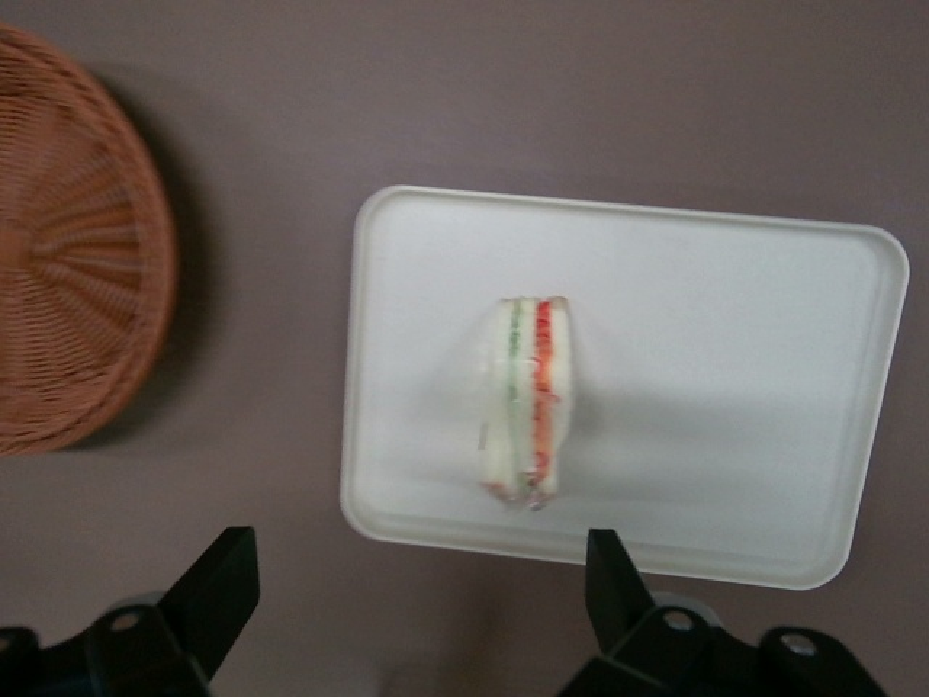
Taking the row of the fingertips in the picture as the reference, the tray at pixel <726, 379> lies above it.
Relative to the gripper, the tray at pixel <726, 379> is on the right.
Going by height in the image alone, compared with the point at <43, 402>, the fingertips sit lower.
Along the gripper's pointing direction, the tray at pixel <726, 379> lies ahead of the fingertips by 0.241 meters.
